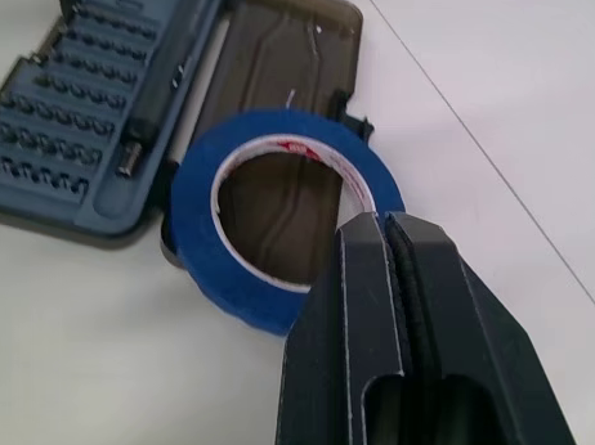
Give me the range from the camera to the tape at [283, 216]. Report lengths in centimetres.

25.9 centimetres

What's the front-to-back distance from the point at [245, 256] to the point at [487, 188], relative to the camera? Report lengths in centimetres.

8.6 centimetres

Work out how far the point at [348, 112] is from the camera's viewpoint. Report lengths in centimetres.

32.0 centimetres

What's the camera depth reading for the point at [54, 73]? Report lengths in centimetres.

25.0 centimetres

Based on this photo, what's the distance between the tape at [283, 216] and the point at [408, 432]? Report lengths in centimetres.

19.9 centimetres

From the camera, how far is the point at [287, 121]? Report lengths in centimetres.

25.6 centimetres

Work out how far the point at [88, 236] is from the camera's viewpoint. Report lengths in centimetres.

21.6 centimetres

